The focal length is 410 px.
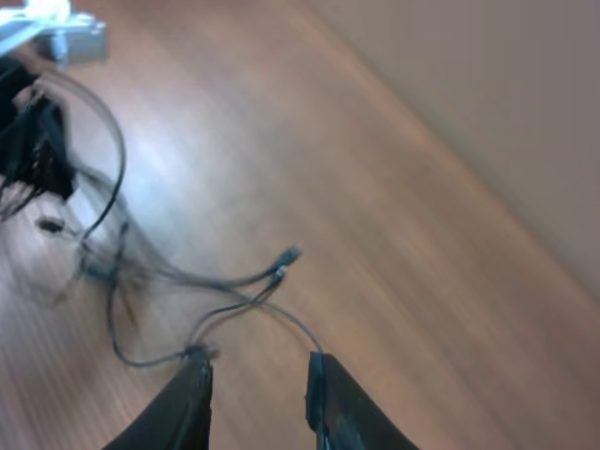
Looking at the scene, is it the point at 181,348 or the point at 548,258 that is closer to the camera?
the point at 181,348

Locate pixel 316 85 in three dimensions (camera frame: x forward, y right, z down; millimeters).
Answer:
(643, 26, -220)

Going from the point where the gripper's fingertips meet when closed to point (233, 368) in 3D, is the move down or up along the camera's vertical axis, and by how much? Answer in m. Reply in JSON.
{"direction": "down", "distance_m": 0.109}

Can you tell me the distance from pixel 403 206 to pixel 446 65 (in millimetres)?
194

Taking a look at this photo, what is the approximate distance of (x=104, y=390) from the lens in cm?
35.9

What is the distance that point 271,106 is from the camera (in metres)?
0.59

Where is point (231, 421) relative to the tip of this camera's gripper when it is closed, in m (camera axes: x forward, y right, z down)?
(0.283, -0.056, 0.151)

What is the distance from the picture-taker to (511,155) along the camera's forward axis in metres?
0.55

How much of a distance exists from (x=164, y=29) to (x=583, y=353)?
0.73 m

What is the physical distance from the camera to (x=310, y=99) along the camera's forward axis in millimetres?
622

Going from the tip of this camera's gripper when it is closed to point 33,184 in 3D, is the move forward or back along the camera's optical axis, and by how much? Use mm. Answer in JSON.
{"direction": "forward", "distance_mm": 178}

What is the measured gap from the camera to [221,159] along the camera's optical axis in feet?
1.71

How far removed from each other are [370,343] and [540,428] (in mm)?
206

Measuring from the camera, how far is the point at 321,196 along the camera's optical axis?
0.54m

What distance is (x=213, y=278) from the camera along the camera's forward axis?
0.44 metres

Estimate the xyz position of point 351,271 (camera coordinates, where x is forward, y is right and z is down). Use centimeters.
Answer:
(49.3, 6.1, 5.6)

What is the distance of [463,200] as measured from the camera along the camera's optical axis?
1.977 feet

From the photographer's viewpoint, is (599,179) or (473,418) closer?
(473,418)

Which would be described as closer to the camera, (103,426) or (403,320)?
(103,426)

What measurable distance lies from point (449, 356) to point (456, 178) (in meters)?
0.27

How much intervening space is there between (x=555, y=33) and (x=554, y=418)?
41.9 cm

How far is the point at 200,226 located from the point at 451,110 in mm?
379

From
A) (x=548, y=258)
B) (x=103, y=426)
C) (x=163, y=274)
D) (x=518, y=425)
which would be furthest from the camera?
(x=548, y=258)

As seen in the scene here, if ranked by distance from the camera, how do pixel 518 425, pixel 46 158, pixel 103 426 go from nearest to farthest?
pixel 46 158 < pixel 103 426 < pixel 518 425

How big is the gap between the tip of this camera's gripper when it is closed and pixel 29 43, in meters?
0.30

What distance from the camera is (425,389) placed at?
448mm

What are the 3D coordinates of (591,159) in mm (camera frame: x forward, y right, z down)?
(480, 326, -74)
